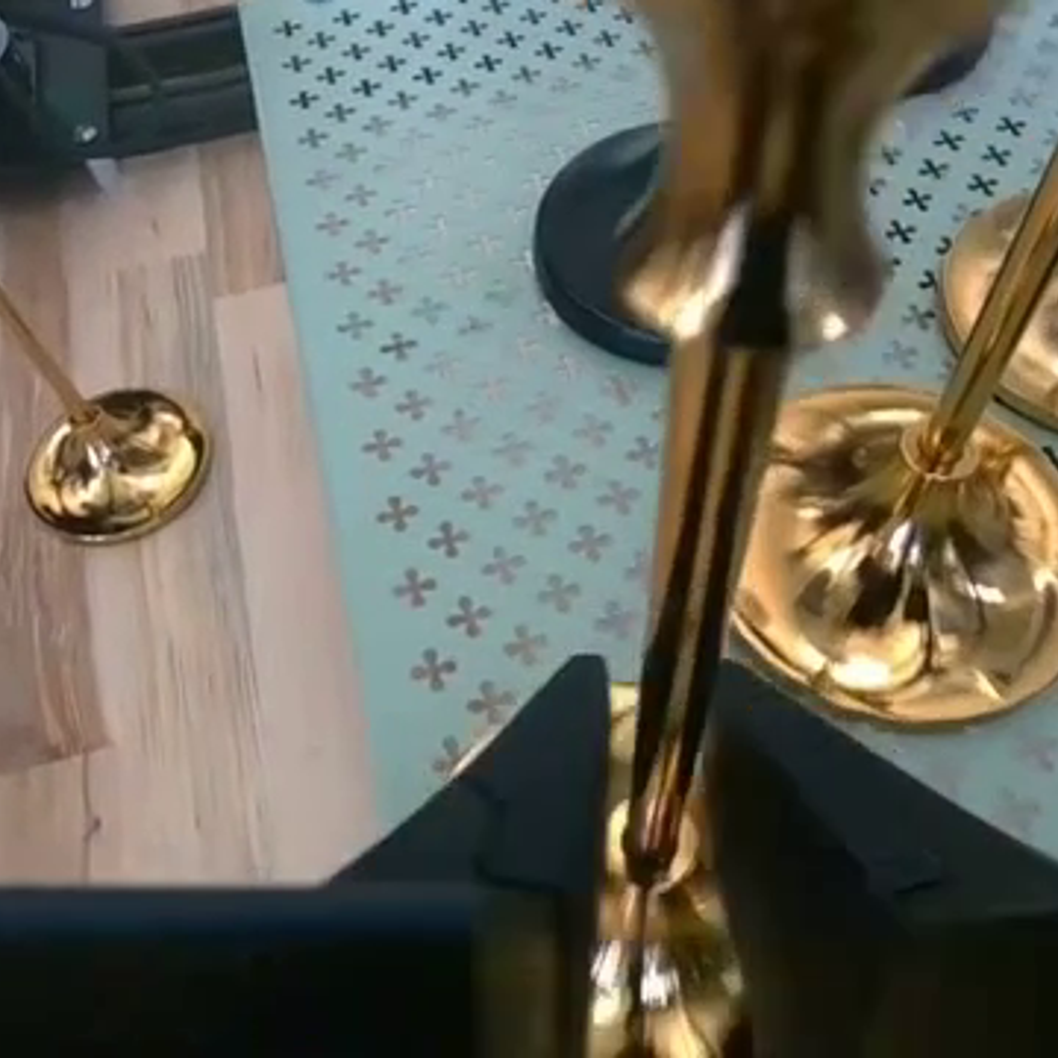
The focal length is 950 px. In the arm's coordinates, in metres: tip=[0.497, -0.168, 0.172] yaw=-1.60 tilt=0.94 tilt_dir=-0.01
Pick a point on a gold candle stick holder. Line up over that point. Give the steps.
Gold candle stick holder: at (921, 568)
Going straight down, the gripper lands at: (658, 699)
Error right in the picture ≈ 0.042 m
Error up in the picture ≈ 0.030 m
Picture right, in the arm's axes = (cos(yaw), sin(yaw)) = (cos(-1.60), sin(-1.60)) = (-0.029, -1.000)
Picture up, in the arm's axes = (-sin(yaw), cos(yaw)) = (1.000, -0.029)
Move = error right × picture right + error up × picture up = 0.042 × (-0.029, -1.000) + 0.030 × (1.000, -0.029) = (0.029, -0.043) m
Goal = tip + move = (0.497, -0.168) + (0.029, -0.043) = (0.526, -0.211) m
Length of the move = √(0.029² + (-0.043)²) = 0.052 m
Lined up to begin with (within 0.02 m)? 0.052 ≥ 0.02, so no
